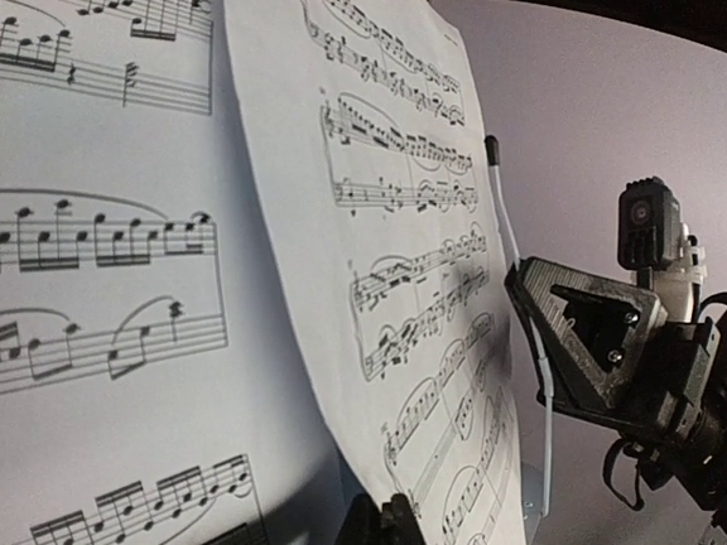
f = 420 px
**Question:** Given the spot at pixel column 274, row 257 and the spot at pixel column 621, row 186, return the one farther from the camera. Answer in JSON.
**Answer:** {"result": "spot at pixel column 621, row 186"}

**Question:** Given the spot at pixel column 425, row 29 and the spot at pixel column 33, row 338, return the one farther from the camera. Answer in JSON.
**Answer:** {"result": "spot at pixel column 425, row 29"}

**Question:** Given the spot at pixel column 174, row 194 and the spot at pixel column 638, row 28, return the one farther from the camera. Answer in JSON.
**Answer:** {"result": "spot at pixel column 638, row 28"}

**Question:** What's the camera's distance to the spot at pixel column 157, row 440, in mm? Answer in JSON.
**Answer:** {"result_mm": 63}

